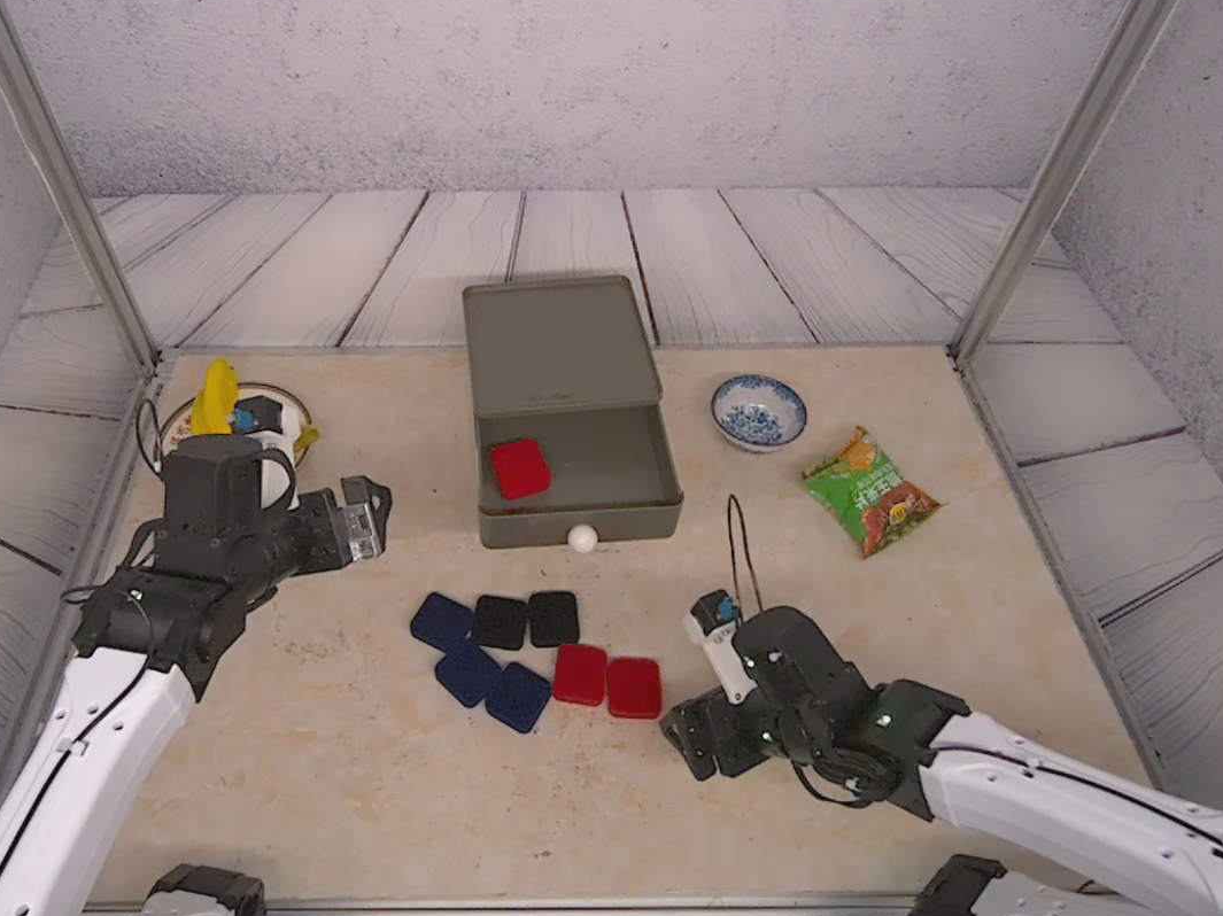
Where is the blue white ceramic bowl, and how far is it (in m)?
(760, 416), 1.138 m
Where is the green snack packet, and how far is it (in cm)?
(861, 486), 101.2 cm
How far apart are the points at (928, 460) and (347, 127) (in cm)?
83.3
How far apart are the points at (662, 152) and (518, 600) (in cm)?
55.7
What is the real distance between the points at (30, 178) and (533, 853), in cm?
91.9
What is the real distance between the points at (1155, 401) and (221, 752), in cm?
103.8
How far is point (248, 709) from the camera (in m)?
0.906
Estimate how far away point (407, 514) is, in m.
1.068
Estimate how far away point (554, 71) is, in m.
0.971
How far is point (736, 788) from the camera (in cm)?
85.3
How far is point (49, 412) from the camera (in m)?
1.028
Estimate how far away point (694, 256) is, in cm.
115.8
